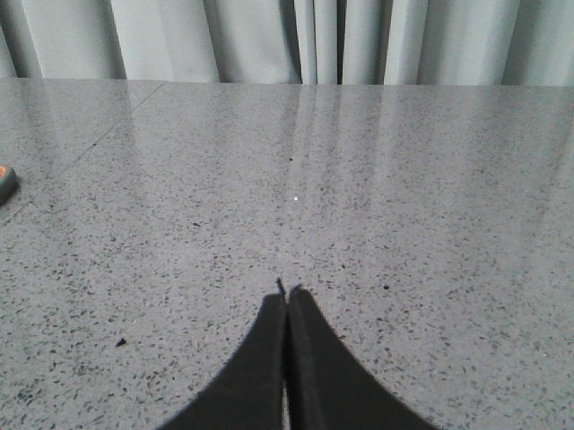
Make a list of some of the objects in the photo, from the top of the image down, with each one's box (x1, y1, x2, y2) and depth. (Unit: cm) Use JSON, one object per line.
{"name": "white curtain", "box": [0, 0, 574, 86], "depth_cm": 59.9}
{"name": "dark gray round object", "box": [0, 165, 17, 203], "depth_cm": 32.4}

